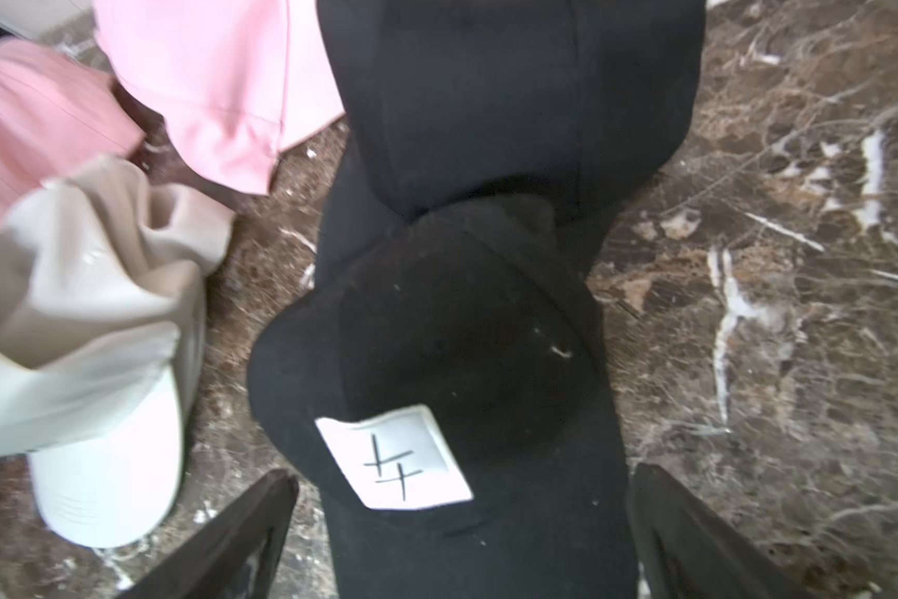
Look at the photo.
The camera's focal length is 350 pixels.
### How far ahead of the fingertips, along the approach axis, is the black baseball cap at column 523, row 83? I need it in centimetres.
8.0

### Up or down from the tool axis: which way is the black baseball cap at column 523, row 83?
up

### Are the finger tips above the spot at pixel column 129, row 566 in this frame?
yes

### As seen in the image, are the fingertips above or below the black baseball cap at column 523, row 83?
below

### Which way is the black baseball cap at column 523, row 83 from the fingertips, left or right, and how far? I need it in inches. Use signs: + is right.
+0.8

